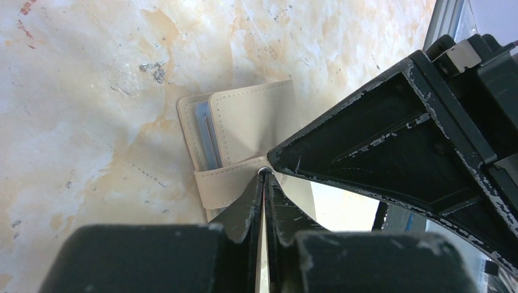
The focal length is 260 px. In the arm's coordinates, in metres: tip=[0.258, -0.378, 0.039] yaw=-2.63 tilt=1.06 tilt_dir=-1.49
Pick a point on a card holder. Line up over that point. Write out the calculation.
Card holder: at (254, 120)
Going straight down, the gripper lands at: (235, 177)
Gap right in the image ≈ 0.002 m
Gap up in the image ≈ 0.036 m
Image right, in the arm's axes = (cos(yaw), sin(yaw)) = (cos(-2.63), sin(-2.63)) = (-0.872, -0.490)
Image up, in the arm's axes = (-sin(yaw), cos(yaw)) = (0.490, -0.872)
Move = gap right × image right + gap up × image up = 0.002 × (-0.872, -0.490) + 0.036 × (0.490, -0.872) = (0.016, -0.032) m
Goal = tip + move = (0.258, -0.378) + (0.016, -0.032) = (0.274, -0.410) m
Distance to move = √(0.016² + (-0.032)²) = 0.036 m
Lined up to begin with (within 0.02 m)? 0.036 ≥ 0.02, so no
